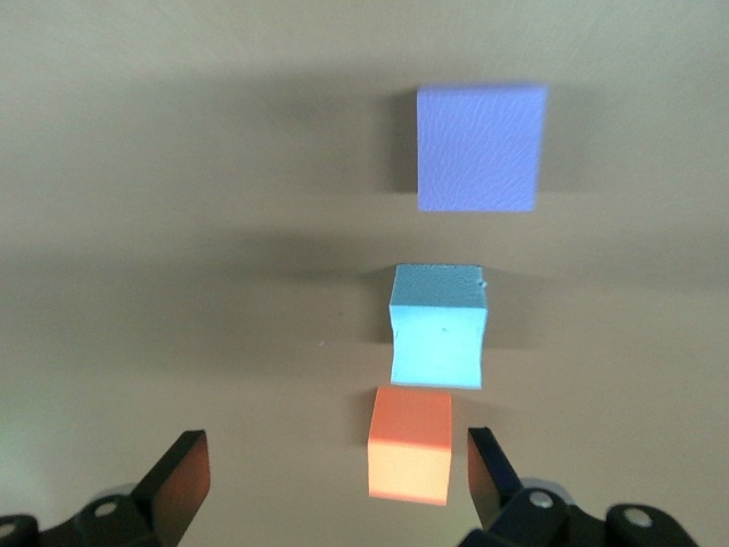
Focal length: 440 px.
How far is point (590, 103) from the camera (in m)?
0.25
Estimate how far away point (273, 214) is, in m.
0.32
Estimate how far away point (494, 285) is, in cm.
31.5
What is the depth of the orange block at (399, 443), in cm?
33.0
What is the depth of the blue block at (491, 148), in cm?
21.3
